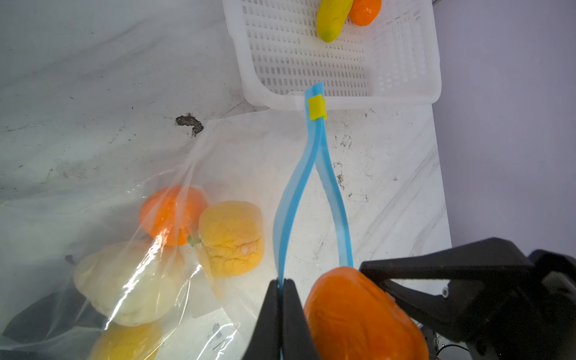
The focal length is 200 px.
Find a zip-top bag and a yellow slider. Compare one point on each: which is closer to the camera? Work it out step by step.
Zip-top bag: pixel (249, 149), depth ≈ 28.7 cm
Yellow slider: pixel (317, 106), depth ≈ 12.7 cm
Compare the depths: 12.7 < 28.7
Closer to the camera: yellow slider
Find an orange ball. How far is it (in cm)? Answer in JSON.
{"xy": [168, 214], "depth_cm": 19.5}
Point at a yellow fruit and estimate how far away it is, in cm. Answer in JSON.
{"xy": [232, 238], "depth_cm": 16.2}
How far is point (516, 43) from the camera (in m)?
0.431
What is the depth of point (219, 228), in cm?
16.4
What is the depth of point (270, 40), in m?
0.304
